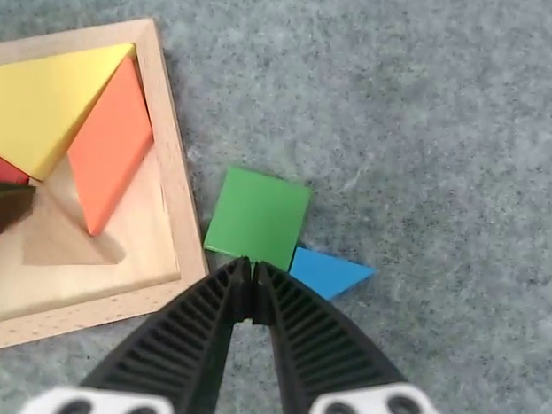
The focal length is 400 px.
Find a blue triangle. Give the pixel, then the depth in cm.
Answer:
(329,270), 16.0 cm

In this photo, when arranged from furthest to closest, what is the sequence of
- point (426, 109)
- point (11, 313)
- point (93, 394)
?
point (426, 109), point (11, 313), point (93, 394)

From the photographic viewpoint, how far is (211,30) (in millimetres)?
183

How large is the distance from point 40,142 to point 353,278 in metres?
0.137

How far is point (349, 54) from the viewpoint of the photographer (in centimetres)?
18.4

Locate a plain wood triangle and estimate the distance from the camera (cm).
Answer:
(71, 246), 16.3 cm

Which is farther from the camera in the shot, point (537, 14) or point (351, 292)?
point (537, 14)

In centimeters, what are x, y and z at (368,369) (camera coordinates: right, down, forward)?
(1.9, 3.4, 8.3)

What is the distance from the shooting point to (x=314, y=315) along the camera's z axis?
98 millimetres

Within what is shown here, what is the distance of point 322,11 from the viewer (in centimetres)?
18.6

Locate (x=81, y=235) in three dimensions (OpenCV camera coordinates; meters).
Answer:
(-0.077, 0.011, 0.162)

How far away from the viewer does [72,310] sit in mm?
154

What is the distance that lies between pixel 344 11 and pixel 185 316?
0.517 feet

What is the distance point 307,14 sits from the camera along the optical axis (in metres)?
0.186

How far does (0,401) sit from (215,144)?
0.434ft

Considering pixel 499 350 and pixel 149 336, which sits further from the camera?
pixel 499 350

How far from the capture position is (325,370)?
0.272 ft

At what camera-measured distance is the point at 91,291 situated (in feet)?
0.529

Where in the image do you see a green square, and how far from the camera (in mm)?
(257,219), 162 mm
